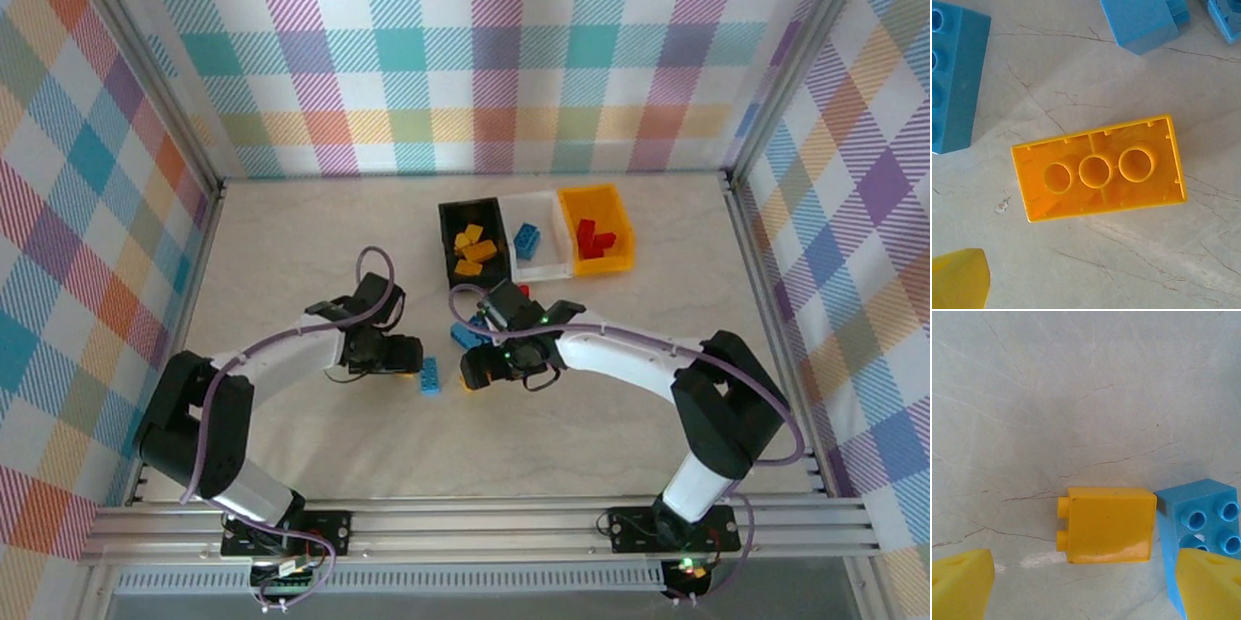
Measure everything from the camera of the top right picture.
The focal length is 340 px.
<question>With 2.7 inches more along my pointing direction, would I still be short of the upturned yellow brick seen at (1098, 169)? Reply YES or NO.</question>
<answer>NO.</answer>
